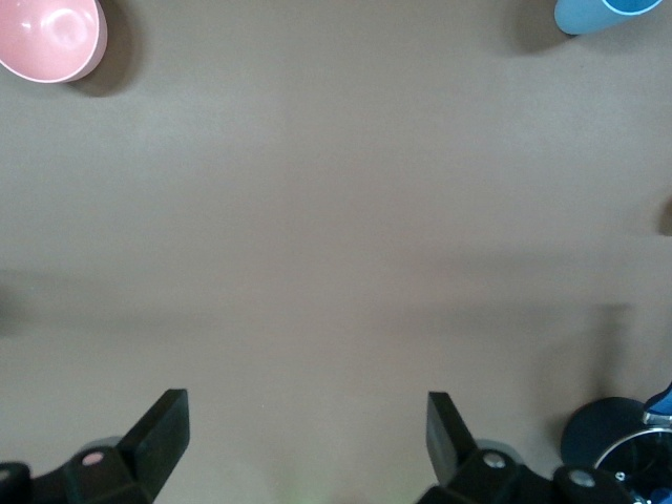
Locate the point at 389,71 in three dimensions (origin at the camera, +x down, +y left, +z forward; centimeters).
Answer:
(-22.8, -6.3, 50.8)

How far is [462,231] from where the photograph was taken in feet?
1.812

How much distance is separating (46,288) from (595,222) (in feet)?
2.532

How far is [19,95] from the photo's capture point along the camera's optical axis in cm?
51.5

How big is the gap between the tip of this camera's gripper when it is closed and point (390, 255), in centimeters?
40.9

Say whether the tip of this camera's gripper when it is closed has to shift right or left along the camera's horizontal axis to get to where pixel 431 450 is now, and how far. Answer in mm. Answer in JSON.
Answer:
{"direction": "right", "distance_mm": 43}

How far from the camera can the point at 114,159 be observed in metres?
0.533

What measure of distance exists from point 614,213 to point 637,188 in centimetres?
4.3

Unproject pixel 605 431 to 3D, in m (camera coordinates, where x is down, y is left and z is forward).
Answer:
(0.242, -0.363, 0.548)

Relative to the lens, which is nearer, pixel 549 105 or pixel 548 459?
pixel 549 105

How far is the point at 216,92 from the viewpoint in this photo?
514 mm

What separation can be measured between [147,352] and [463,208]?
19.55 inches

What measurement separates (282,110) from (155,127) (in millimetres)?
167

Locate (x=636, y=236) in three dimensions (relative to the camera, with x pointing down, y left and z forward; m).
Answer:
(-0.023, -0.410, 0.554)

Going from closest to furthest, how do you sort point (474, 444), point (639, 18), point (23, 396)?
point (474, 444) < point (639, 18) < point (23, 396)

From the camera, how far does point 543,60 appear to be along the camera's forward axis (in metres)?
0.504

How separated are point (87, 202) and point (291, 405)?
0.408 metres

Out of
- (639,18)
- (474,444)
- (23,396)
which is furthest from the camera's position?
(23,396)

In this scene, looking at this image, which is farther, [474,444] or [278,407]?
[278,407]

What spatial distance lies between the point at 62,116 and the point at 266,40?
0.282m

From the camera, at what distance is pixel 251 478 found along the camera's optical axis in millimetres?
644

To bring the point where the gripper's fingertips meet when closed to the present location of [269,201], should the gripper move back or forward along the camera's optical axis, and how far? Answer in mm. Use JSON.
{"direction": "forward", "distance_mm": 380}

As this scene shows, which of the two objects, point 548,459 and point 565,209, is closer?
point 565,209

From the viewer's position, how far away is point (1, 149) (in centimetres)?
53.0

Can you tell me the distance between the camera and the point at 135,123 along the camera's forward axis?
523 millimetres

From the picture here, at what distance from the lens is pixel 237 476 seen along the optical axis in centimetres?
64.3

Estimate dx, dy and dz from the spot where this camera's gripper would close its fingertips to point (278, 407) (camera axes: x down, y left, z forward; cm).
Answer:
(17.4, 8.0, 45.1)
